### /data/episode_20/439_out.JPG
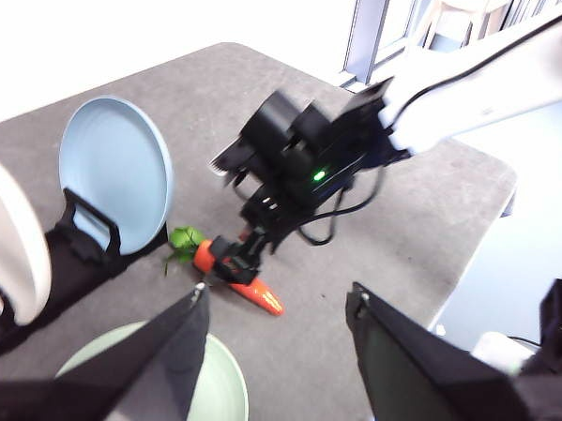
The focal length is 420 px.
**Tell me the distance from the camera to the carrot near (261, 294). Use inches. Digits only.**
21.0

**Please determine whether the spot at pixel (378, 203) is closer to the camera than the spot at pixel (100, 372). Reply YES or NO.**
NO

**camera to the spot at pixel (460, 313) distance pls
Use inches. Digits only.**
57.6

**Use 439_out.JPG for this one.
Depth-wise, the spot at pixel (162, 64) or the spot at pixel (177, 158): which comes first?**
spot at pixel (177, 158)

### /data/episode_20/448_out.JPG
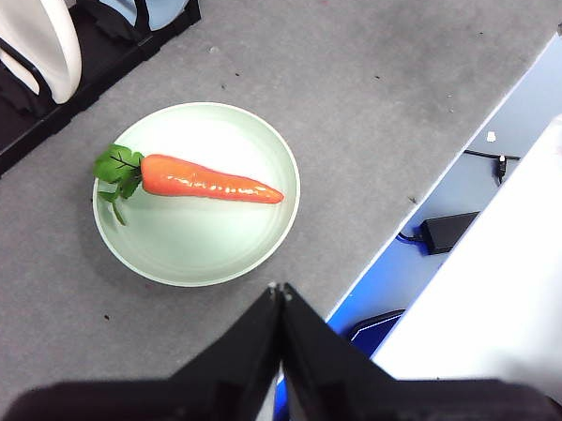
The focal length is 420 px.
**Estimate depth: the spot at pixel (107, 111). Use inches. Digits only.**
19.0

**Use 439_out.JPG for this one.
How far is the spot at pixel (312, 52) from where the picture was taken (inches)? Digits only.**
74.0

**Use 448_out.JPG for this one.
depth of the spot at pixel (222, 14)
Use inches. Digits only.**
21.3

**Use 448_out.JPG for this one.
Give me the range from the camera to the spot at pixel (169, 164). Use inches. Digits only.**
16.3

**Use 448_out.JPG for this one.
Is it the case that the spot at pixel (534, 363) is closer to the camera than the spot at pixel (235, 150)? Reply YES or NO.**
YES

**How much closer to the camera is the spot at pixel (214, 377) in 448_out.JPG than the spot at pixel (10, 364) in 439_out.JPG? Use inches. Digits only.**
15.0

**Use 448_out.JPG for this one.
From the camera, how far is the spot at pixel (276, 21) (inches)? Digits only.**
21.2

